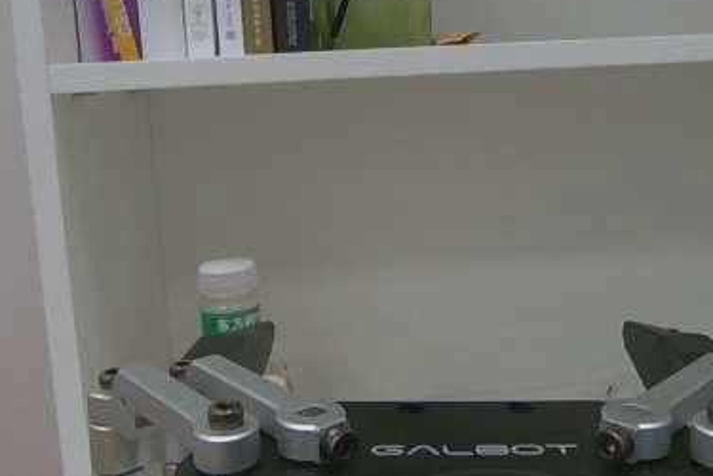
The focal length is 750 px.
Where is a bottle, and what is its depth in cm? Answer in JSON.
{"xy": [229, 282], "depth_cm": 51.3}
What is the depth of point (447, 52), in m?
0.48
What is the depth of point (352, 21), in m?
0.60
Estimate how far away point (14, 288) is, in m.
0.73
